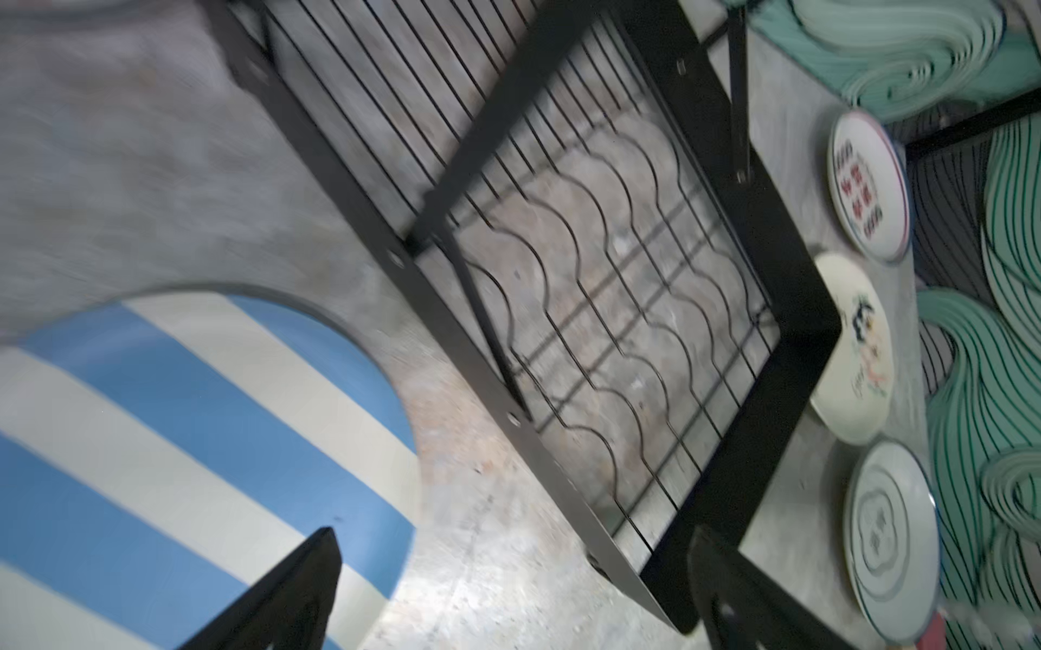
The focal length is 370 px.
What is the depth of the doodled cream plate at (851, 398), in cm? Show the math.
True size ~ 20.0 cm
Edge pixels: (850, 443), (856, 265)
Apparent size = sqrt((856 - 850)**2 + (443 - 265)**2) = 178 px
Distance from the camera = focal length * true size / apparent size = 370 * 20.0 / 178 = 41.6 cm
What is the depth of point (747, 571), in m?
0.076
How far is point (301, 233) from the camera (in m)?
0.211
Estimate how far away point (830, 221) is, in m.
0.462
